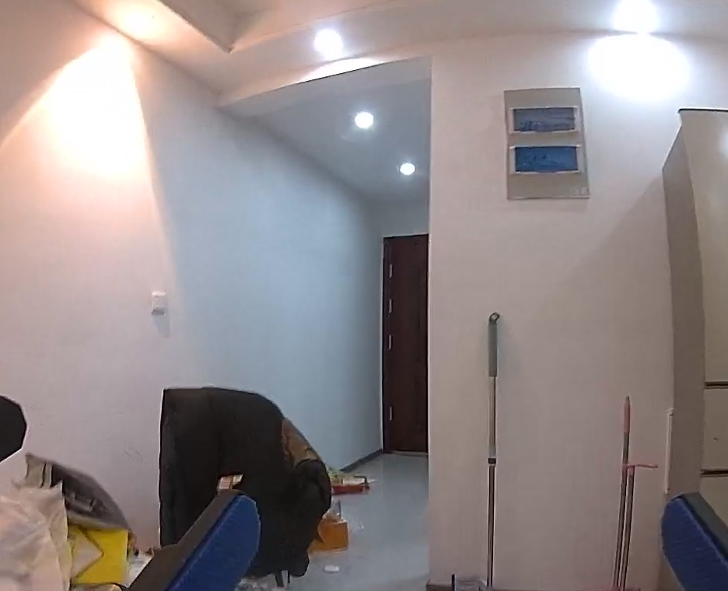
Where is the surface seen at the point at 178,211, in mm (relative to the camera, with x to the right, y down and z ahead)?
(-969, -445, 2329)

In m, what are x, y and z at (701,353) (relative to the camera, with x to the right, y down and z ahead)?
(0.928, 0.140, 1.078)

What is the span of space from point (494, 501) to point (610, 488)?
454 millimetres

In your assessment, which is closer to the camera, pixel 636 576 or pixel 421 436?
pixel 636 576

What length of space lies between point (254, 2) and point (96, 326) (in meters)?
1.630

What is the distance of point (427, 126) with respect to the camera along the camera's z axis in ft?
9.652

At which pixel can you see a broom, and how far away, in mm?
(627, 505), 1287 mm

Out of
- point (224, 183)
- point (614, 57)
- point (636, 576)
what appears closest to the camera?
point (636, 576)

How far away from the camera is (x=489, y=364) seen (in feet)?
5.709

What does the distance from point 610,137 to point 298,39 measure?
1486mm

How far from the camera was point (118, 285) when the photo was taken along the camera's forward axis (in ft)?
6.428

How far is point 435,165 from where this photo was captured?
196.4 centimetres

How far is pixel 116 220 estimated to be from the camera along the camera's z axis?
193.9 cm

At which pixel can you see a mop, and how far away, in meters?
[492,451], 1.684 meters

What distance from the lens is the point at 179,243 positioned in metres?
2.336

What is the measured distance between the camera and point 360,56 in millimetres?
2200

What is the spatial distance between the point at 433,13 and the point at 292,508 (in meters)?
2.065

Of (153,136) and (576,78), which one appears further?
(153,136)

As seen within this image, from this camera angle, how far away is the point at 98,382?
181.1 cm
